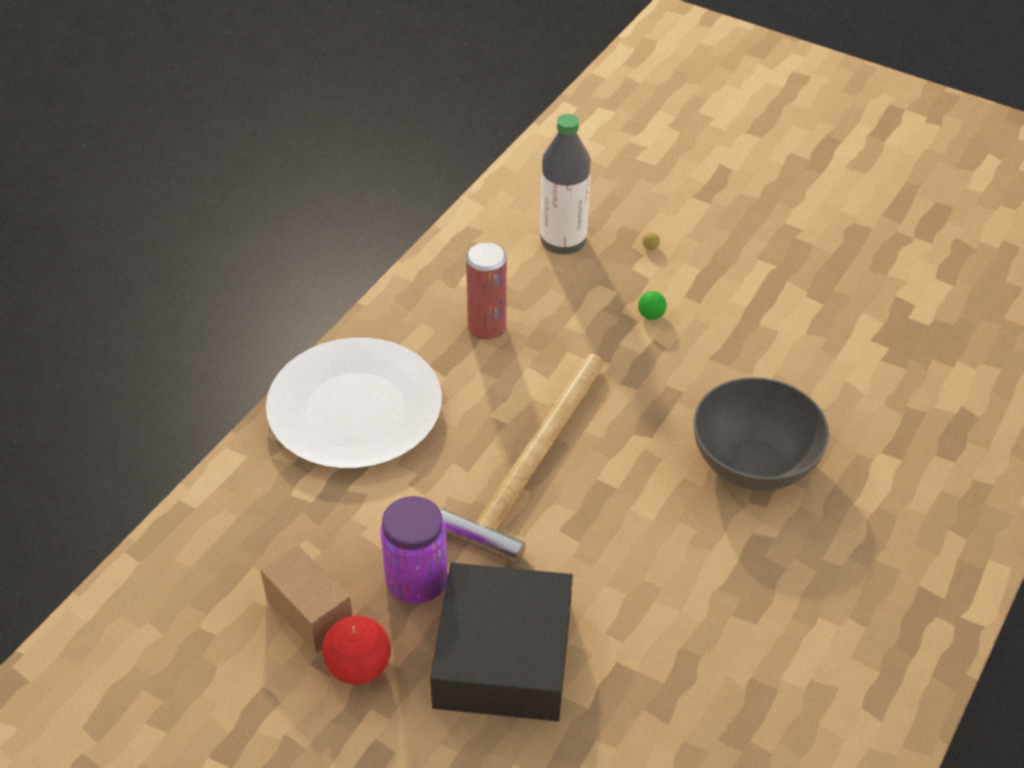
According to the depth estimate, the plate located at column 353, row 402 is 1.86 metres from the camera.
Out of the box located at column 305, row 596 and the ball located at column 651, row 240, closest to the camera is the box.
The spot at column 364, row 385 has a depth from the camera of 1.88 metres.
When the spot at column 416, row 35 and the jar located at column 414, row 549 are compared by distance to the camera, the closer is the jar located at column 414, row 549.
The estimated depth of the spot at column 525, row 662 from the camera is 1.53 metres.
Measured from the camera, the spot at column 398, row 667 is 1.60 metres away.
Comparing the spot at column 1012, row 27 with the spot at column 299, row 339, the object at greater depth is the spot at column 1012, row 27.
